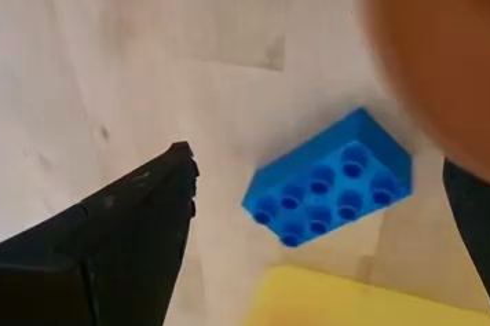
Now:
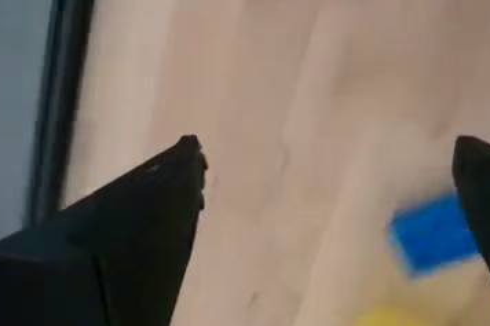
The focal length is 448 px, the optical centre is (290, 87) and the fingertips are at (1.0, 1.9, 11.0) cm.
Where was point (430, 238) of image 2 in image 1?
[301, 198]
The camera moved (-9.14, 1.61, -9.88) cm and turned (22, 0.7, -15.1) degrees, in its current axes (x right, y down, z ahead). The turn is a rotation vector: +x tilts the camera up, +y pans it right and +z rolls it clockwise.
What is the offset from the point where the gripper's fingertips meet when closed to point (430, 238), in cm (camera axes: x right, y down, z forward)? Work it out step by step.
In image 1: (301, 198)
Lens distortion: small
Corrected for the turn = (301, 198) rotated by (-22, -0.7, 15.1) degrees = (236, 407)
Shift in x = 236 - 430 = -194 px
Pixels from centre = 236 - 290 = -54 px
Depth = (focal length × move right - pixels from centre × move ahead) / shift = (448 × (-9.14) - (-54) × (-9.88)) / (-194) = (-4094.72 - 533.52) / (-194) = -4628.24 / (-194) = 23.9 cm
Right of the camera = (x - centre x) × depth / focal length = (430 - 290) × 23.9 / 448 = 7.5 cm
Down from the camera = (y - centre y) × depth / focal length = (238 - 87) × 23.9 / 448 = 8.1 cm
Offset = (right, down, depth) - fingertips = (7.5, 8.1, 23.9) - (1.0, 1.9, 11.0) = (6.5, 6.2, 12.9) cm
Between the fingers? no
